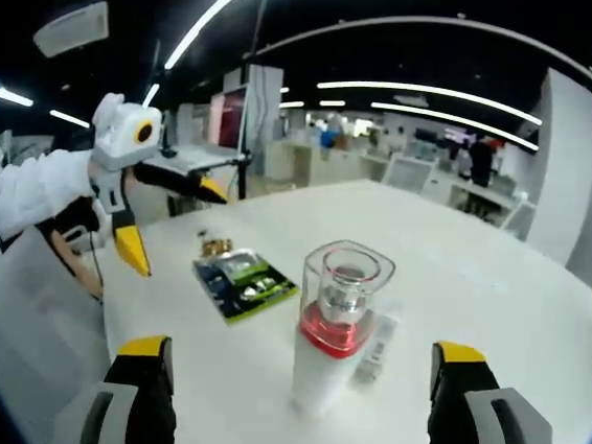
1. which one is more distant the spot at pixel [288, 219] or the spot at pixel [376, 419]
In terms of distance to the camera, between the spot at pixel [288, 219] and the spot at pixel [376, 419] the larger belongs to the spot at pixel [288, 219].
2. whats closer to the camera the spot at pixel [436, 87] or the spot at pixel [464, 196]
Of the spot at pixel [436, 87] and the spot at pixel [464, 196], the camera is closer to the spot at pixel [464, 196].
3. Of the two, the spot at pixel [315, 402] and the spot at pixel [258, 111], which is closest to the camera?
Of the spot at pixel [315, 402] and the spot at pixel [258, 111], the shallower in depth is the spot at pixel [315, 402].
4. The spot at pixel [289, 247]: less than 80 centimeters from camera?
yes
